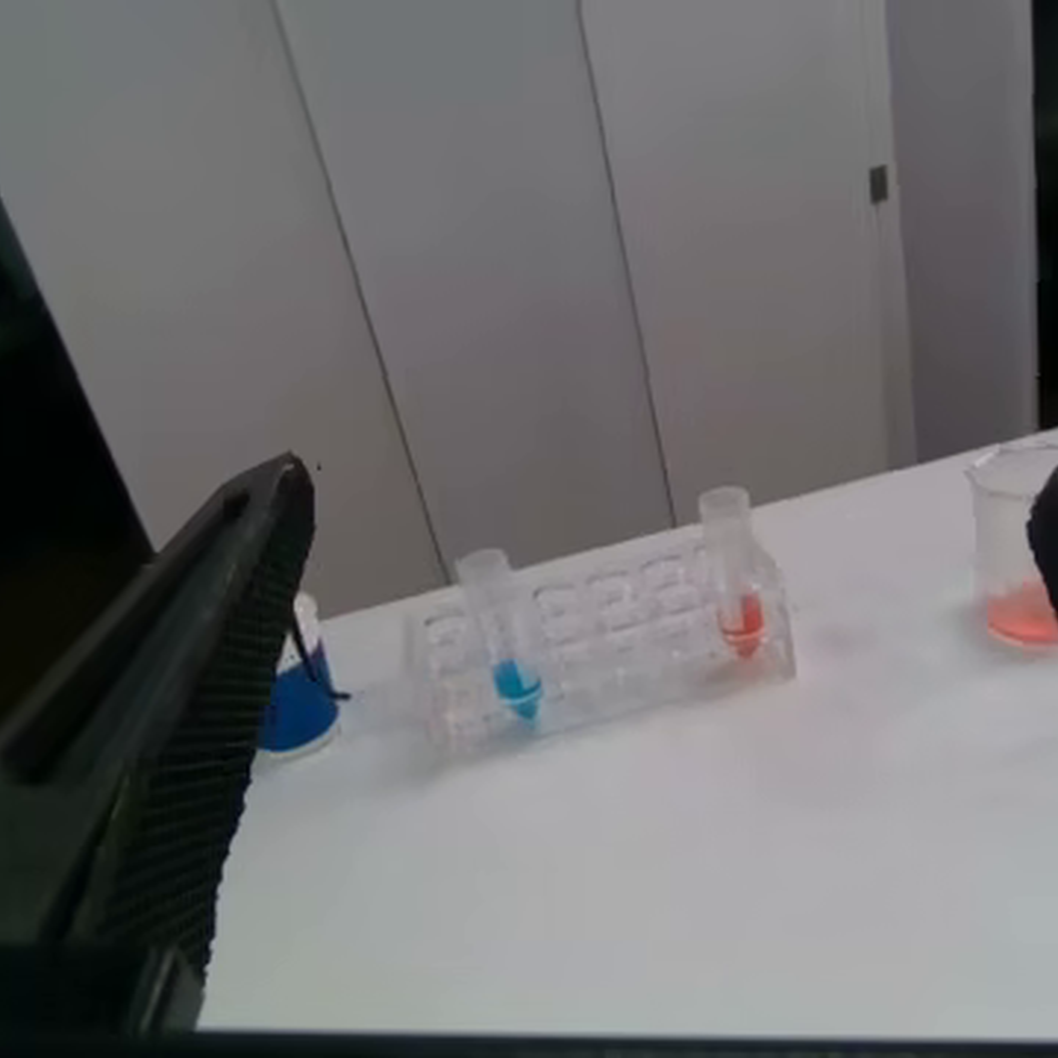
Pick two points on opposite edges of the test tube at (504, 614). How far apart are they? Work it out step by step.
True span ≈ 10.6 cm
Endpoints: (483, 550), (537, 711)
Span in the image = sqrt((537 - 483)^2 + (711 - 550)^2) = 170 px
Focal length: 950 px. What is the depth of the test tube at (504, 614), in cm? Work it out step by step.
Distance = focal length * true span / span in the image = 950 * 10.6 / 170 = 59.2 cm
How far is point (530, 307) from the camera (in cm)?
144.2
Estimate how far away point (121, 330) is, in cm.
127.3
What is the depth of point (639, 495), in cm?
158.5
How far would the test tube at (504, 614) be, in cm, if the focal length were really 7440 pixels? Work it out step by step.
Distance = focal length * true span / span in the image = 7440 * 10.6 / 170 = 463.9 cm
